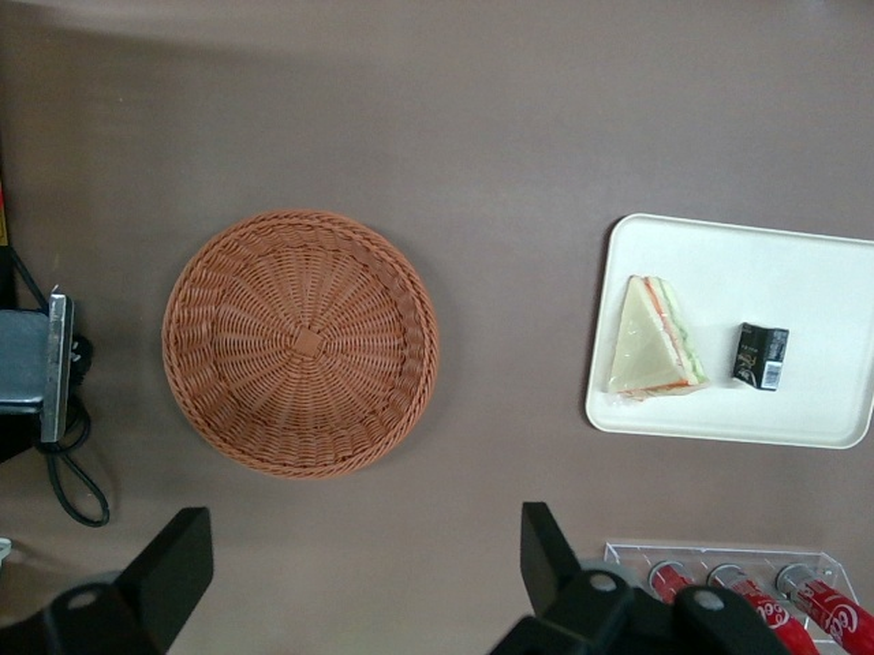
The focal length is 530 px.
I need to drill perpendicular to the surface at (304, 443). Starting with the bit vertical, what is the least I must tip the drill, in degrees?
48 deg
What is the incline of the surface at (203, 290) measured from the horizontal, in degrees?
38 deg
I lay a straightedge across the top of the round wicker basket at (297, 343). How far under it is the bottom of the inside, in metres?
0.05 m
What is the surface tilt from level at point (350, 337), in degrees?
1 deg
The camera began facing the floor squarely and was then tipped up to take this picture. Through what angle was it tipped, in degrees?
8 deg
